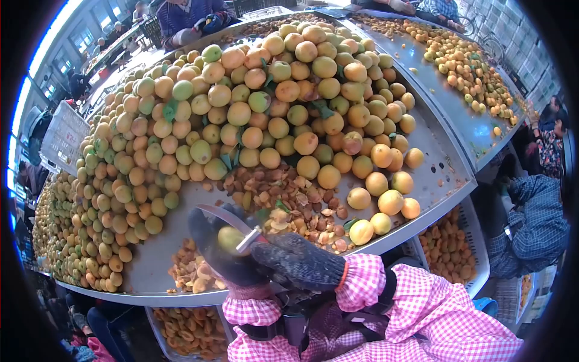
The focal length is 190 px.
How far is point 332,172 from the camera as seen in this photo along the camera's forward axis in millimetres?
364

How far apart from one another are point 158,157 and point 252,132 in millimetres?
238

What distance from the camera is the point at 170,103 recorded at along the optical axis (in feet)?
1.032

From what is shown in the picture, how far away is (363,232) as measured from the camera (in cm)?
31.4

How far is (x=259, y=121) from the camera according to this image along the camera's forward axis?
0.380 m

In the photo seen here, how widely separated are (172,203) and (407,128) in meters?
0.634

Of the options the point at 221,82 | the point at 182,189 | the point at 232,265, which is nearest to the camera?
the point at 232,265

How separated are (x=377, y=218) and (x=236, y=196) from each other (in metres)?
0.297

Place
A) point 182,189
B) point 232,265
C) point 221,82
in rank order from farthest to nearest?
point 182,189 > point 221,82 > point 232,265

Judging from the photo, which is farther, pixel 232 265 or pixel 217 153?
pixel 217 153

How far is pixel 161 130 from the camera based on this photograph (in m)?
0.328

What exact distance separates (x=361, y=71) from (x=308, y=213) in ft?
1.064

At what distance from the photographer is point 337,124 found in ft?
1.199

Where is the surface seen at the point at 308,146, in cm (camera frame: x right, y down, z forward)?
(3.1, -6.3, 37.0)

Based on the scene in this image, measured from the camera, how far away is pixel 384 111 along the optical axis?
0.393 meters

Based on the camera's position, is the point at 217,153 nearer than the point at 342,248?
No

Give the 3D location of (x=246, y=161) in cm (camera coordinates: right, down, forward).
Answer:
(-10.1, -3.6, 40.1)

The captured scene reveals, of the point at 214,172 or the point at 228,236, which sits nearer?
the point at 228,236

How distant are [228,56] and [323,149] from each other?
291 mm

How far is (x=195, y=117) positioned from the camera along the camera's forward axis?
418 mm

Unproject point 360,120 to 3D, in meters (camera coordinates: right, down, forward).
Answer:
(0.145, -0.123, 0.368)

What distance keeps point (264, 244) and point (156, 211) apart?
1.117ft

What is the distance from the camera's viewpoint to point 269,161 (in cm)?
39.1
